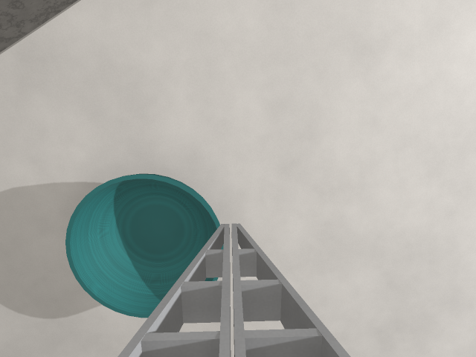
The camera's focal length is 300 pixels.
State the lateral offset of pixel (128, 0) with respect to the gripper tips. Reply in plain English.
I'd say 6.9 cm left.
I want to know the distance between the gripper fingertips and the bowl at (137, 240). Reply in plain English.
12.9 cm, roughly.
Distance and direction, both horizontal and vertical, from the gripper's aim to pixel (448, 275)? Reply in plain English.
Roughly 19.7 cm right and 9.4 cm down.
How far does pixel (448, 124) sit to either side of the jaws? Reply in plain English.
Roughly 17.3 cm right.
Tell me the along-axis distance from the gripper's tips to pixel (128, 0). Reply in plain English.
10.1 cm along the approach axis.
